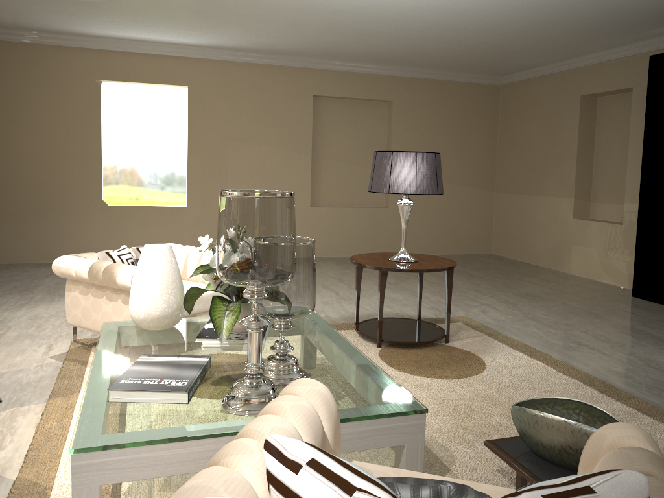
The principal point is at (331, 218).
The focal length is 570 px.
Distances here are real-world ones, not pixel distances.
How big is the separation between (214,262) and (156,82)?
4399 millimetres

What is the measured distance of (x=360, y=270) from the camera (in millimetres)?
3759

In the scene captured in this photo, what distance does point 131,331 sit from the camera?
6.86 m

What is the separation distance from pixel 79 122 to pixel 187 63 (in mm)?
1298

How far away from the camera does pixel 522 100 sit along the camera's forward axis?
714cm

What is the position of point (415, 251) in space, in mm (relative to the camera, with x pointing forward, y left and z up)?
(7409, -1083, -426)

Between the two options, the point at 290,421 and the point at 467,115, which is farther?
the point at 467,115

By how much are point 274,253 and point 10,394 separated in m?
1.74

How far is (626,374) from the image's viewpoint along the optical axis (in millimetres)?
3136

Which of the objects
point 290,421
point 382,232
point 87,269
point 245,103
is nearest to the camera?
point 290,421

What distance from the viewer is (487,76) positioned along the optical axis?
7473mm

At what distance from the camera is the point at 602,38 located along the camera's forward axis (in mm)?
5370

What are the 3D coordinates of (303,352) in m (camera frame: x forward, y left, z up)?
(5.82, 0.29, -1.36)

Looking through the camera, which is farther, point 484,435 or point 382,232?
point 382,232

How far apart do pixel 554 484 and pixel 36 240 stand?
6177 mm

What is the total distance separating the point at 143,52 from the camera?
6152 millimetres

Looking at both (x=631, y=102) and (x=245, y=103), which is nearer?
(x=631, y=102)

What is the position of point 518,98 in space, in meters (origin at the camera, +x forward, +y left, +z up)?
(7.23, -2.35, 1.51)

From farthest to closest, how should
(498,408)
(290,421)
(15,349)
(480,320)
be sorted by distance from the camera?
(480,320) > (15,349) > (498,408) > (290,421)

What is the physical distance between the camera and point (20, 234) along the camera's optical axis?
5.97m

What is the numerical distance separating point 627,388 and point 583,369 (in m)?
0.29

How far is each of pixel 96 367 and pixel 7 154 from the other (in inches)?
105

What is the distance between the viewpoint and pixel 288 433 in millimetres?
1157
